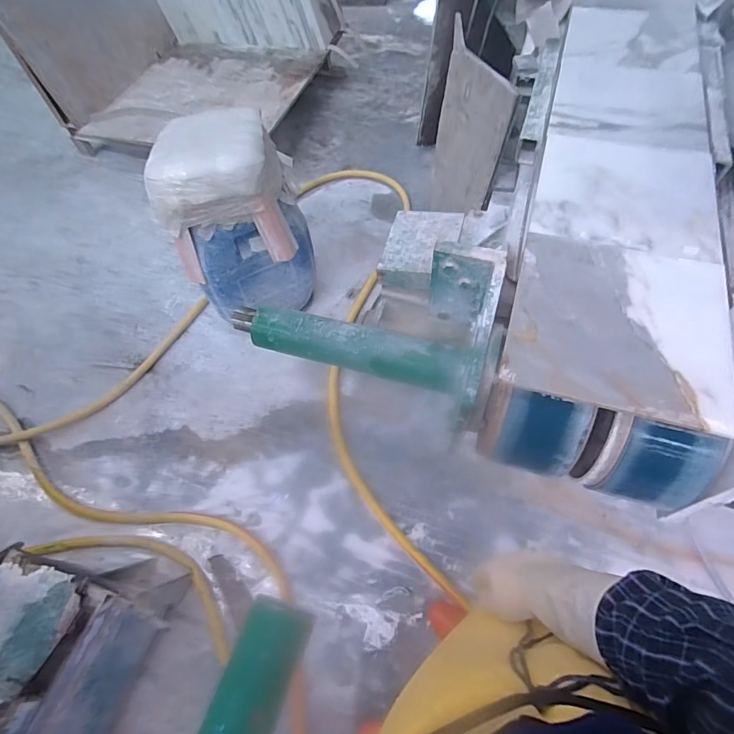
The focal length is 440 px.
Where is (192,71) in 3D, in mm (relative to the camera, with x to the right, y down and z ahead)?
(-839, -1426, 2100)

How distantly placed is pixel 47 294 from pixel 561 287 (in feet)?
6.03

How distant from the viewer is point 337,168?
79.18 inches

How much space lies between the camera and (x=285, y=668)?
572 millimetres

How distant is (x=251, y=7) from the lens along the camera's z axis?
2.02m

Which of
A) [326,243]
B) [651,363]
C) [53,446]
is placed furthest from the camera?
[326,243]

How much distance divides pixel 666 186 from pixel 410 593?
1070 millimetres

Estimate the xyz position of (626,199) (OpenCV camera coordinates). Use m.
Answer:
(0.462, -0.298, 0.775)

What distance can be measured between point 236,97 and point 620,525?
216.4 cm

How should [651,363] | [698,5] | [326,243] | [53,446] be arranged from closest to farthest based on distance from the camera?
[651,363] → [698,5] → [53,446] → [326,243]

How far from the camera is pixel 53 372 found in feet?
5.04

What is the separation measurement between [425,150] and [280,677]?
6.587 ft

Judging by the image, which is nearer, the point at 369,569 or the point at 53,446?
the point at 369,569

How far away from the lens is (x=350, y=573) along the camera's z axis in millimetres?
1179

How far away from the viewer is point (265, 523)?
1.34m

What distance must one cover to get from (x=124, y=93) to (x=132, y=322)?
45.87 inches

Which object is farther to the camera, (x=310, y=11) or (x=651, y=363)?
(x=310, y=11)

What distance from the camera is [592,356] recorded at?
620 mm

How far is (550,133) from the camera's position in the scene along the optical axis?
87.6 centimetres

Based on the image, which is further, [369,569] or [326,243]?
[326,243]

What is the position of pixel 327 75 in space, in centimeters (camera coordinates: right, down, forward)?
(-20.4, -152.6, 227.8)

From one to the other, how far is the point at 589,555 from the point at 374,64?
97.25 inches

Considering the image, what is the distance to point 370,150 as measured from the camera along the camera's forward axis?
205.1 centimetres
